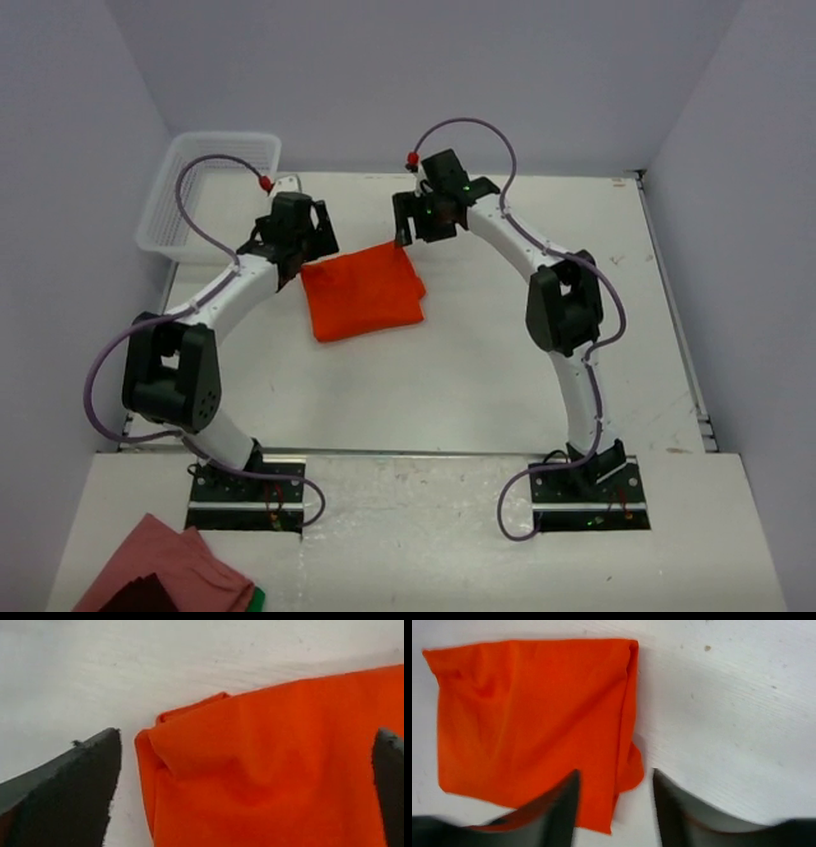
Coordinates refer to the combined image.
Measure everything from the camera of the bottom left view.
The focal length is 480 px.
How big is the sideways gap from the hand to the shirt at pixel column 322, row 804, and which way?
1.5 inches to the right, roughly.
In the direction the gripper is pointing, how far off is the shirt at pixel column 322, row 804?
1.9 inches.
